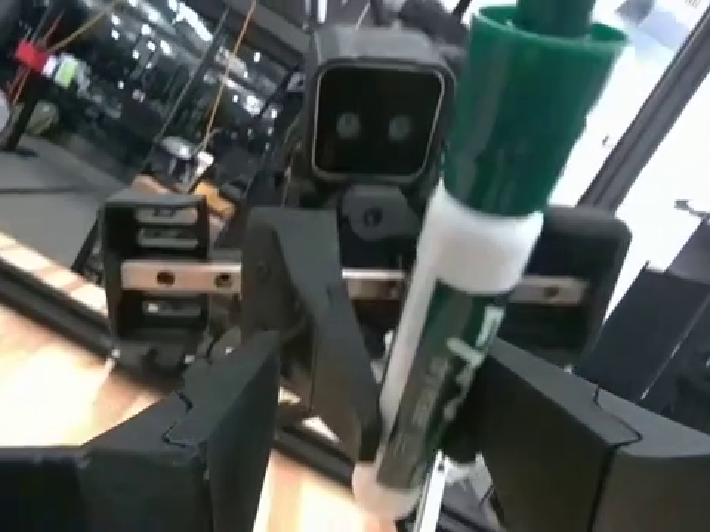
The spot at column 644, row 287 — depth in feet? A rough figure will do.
Roughly 9 feet.
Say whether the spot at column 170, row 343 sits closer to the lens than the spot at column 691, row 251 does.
Yep.
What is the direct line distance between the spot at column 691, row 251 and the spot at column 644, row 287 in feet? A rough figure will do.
Roughly 3 feet.
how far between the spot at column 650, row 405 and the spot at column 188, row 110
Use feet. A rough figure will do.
Roughly 12 feet.
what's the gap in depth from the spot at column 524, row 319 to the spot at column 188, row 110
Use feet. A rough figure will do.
Roughly 12 feet.
